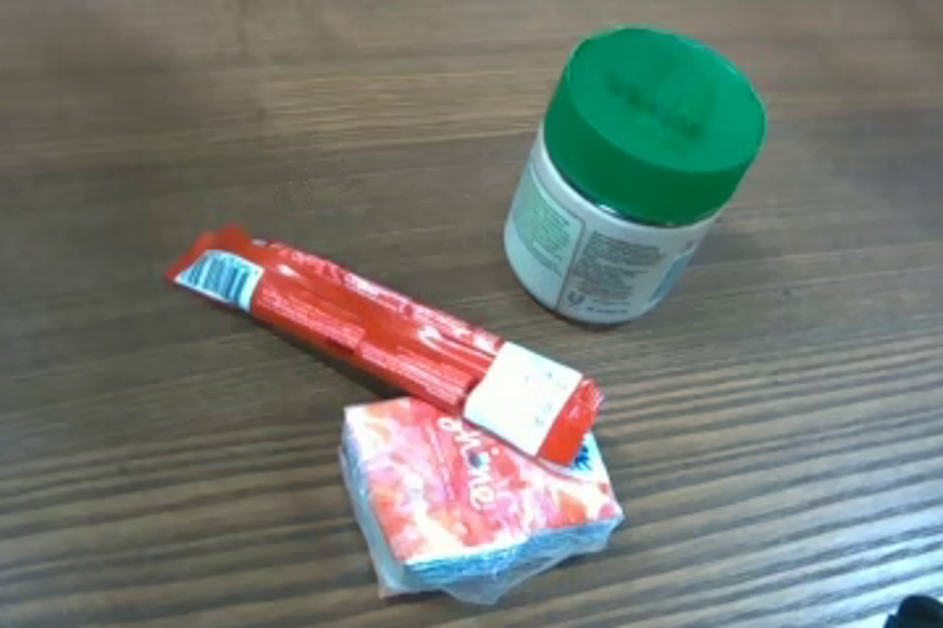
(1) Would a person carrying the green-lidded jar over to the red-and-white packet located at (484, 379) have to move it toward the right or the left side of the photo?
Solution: left
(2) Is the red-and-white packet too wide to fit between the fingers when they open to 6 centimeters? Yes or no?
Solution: No
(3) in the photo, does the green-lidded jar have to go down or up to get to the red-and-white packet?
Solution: down
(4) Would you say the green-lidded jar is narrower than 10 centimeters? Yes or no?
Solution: Yes
